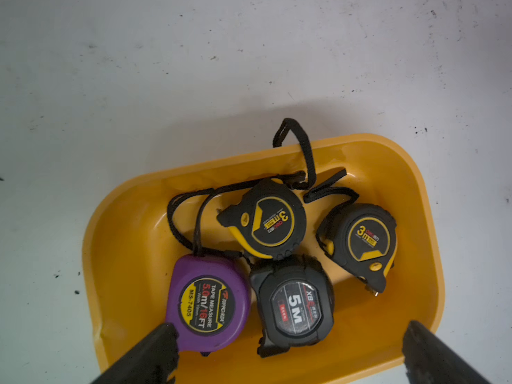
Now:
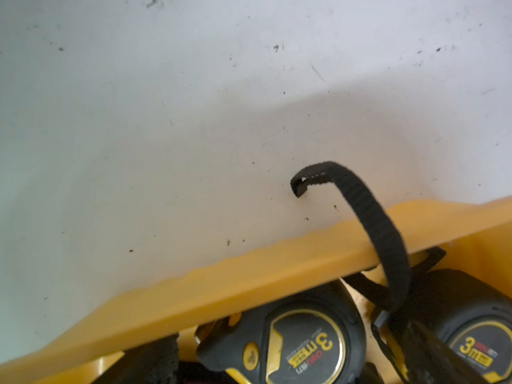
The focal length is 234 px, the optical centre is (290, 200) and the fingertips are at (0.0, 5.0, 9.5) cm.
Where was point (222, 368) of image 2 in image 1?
[228, 225]
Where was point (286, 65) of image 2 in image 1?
[275, 91]
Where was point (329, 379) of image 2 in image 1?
[285, 238]
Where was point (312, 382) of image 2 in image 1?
[275, 238]
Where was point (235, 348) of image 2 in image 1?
[237, 213]
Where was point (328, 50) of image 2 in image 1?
[297, 86]
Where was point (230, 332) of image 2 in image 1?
[236, 205]
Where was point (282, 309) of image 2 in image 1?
[263, 195]
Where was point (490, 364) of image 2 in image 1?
[375, 245]
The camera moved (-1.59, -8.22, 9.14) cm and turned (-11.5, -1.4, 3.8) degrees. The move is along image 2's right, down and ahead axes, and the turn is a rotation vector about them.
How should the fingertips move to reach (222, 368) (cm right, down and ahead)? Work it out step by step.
In image 1: (228, 225)
Lens distortion: small
Corrected for the turn = (228, 225) rotated by (11.5, 1.4, -3.8) degrees = (234, 182)
Shift in y = 182 − 368 = -186 px
Pixels from centre = 182 − 200 = -18 px
Depth = (focal length × move down − pixels from centre × move ahead) / shift = (234 × (-8.22) − (-18) × 9.14) / (-186) = (-1923.48 − (-164.52)) / (-186) = -1758.96 / (-186) = 9.5 cm
Right of the camera ≈ -2.7 cm
Down from the camera ≈ 6.4 cm
From the fingertips = (right, down, depth) − fingertips = (-2.7, 6.4, 9.5) − (0.0, 5.0, 9.5) = (-2.7, 1.4, 0.0) cm
Would the fingertips close on that exact spot? maybe
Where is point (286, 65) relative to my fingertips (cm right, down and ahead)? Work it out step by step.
In image 1: (275, 91)
Lens distortion: small, but non-square pixels can throw off triangulation
Depth ≈ 11.6 cm
Right of the camera ≈ -0.2 cm
Down from the camera ≈ -6.3 cm
From the fingertips = (right, down, depth) − fingertips = (-0.2, -6.3, 11.6) − (0.0, 5.0, 9.5) = (-0.2, -11.3, 2.1) cm
Would the fingertips close on that exact spot? no
